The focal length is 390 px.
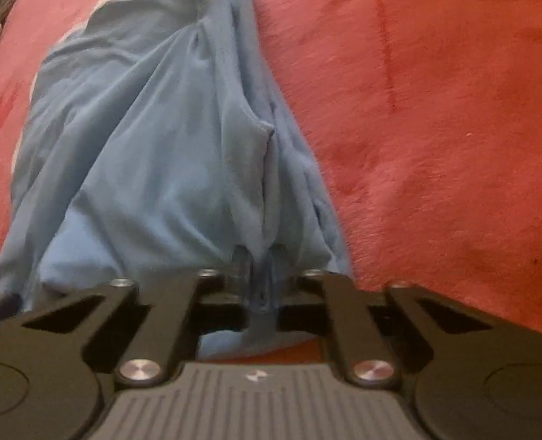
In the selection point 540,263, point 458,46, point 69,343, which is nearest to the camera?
point 69,343

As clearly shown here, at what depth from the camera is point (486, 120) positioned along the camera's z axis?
0.153m

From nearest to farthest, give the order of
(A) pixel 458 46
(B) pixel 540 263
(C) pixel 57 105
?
(B) pixel 540 263
(A) pixel 458 46
(C) pixel 57 105

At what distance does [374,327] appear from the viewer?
0.239 feet

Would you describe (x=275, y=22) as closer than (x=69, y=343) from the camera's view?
No

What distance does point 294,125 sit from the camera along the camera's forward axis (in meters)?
0.187

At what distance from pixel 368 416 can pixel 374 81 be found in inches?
6.62

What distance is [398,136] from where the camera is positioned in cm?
16.9

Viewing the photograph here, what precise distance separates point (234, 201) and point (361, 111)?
3.16 inches

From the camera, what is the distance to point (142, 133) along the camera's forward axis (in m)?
0.180

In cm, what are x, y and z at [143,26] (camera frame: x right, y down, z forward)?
(-9.3, -14.0, 25.4)

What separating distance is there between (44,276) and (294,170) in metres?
0.120

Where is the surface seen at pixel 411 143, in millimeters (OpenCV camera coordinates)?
(63, -33, 166)

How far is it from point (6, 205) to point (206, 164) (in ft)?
0.814

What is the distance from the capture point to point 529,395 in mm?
50

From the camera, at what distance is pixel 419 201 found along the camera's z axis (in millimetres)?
156

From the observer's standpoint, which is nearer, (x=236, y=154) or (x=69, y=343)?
(x=69, y=343)

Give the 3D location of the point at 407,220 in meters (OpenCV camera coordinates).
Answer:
(0.056, 0.001, 0.156)

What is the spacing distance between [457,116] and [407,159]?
0.032 meters

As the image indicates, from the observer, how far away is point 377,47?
190 mm

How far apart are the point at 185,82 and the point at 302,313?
5.53 inches

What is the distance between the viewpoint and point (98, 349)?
6.9 cm
